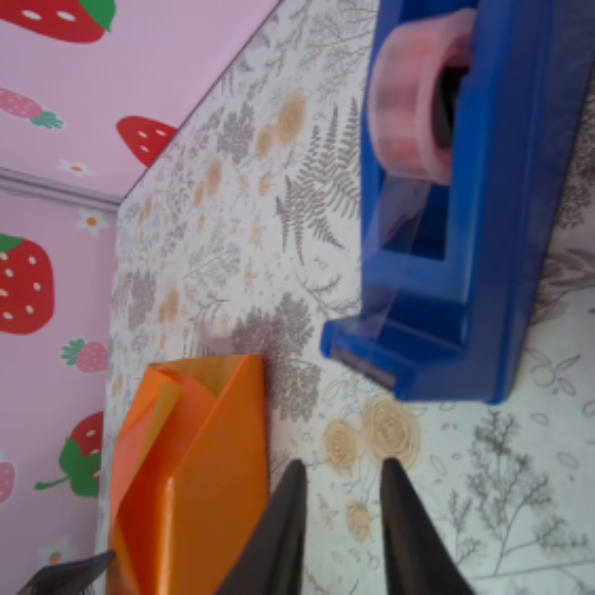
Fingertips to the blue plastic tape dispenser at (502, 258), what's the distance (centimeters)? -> 8.2cm
